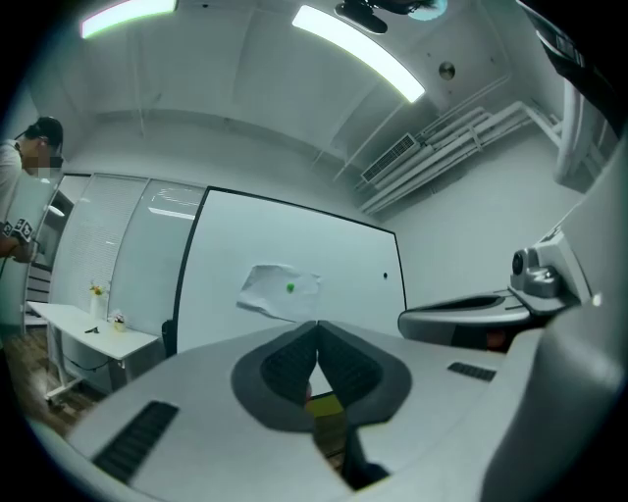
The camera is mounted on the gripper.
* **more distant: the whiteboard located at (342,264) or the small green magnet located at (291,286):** the whiteboard
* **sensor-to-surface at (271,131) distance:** 69.2 in
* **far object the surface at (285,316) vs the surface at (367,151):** the surface at (367,151)
